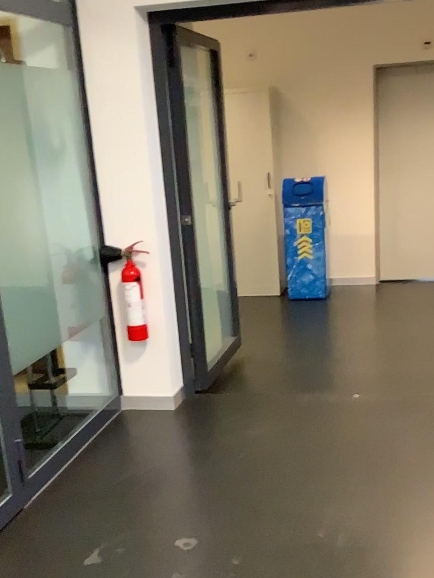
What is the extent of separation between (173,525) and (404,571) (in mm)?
926

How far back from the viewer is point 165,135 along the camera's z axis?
13.9 ft

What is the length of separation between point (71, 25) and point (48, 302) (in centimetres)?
141

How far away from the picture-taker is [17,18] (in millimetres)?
4175

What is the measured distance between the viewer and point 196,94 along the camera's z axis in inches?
194

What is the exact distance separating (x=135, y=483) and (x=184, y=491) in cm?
25

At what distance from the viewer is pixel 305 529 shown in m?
2.94

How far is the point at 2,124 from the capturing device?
4.02 m

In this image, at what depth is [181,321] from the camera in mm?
4441

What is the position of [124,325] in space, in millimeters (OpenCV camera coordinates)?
(-501, 197, 4373)

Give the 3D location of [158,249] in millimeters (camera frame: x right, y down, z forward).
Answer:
(-305, -204, 4250)

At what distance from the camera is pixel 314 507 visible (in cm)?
311

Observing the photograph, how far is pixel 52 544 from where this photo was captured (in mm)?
2993

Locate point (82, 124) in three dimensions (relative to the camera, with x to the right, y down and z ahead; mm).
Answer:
(-677, -827, 4183)

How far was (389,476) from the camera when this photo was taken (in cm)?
332
